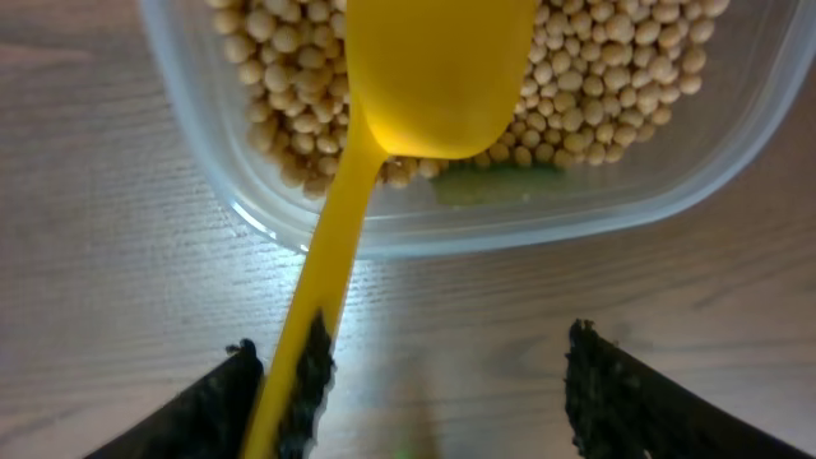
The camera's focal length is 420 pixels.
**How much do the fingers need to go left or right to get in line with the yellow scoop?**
right 0.7 cm

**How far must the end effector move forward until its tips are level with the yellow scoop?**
approx. 2.3 cm

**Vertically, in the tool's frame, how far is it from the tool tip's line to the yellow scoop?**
up 6.9 cm

